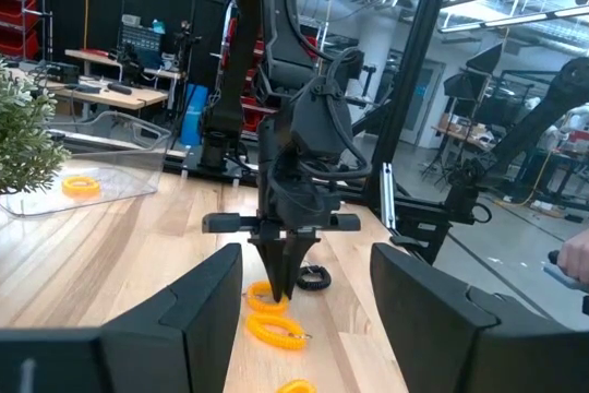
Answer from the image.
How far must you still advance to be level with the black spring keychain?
31.8 cm
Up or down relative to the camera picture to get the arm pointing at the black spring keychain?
Down
